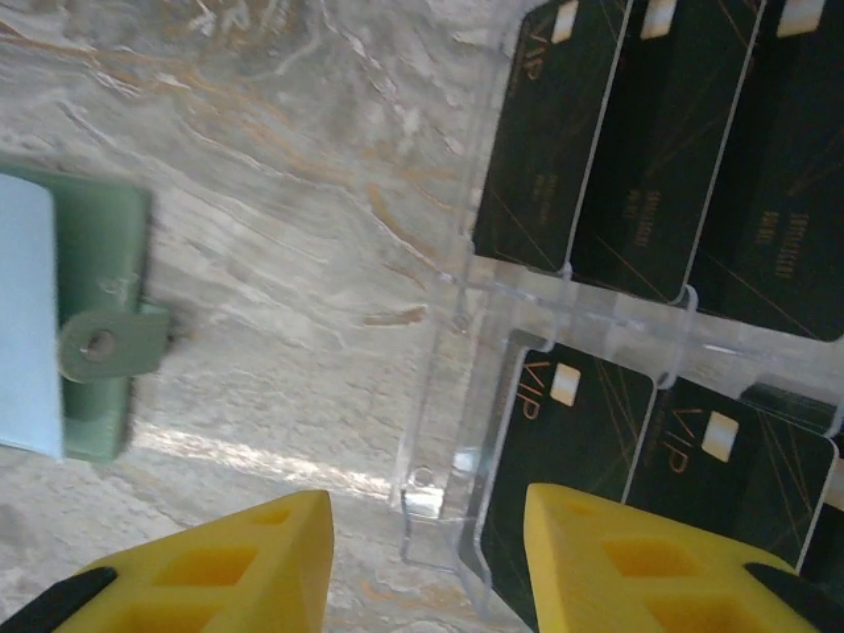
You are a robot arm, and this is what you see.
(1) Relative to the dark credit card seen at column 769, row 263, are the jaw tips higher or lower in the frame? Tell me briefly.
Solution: The jaw tips are lower in the frame.
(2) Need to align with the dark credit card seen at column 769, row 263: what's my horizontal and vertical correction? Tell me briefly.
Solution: 3.2 inches right and 1.3 inches up.
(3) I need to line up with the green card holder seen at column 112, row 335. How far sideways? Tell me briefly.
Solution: 4.1 inches left, roughly.
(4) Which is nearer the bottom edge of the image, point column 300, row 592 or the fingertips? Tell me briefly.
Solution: Point column 300, row 592 is nearer the bottom of the image than the fingertips.
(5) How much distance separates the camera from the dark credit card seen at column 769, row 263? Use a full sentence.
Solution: The dark credit card seen at column 769, row 263 sits about 4.7 inches away.
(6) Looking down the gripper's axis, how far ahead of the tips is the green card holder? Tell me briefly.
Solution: About 3.3 inches along the axis.
